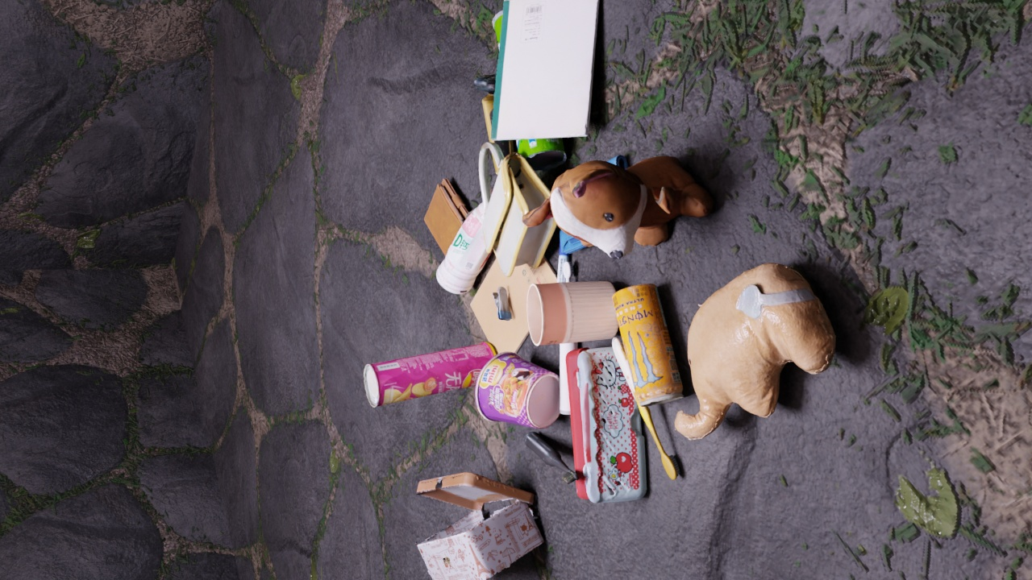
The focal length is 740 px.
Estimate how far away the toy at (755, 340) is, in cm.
79.6
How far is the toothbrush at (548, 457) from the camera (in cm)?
104.6
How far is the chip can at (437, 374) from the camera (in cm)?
120.6
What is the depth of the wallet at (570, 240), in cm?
101.4
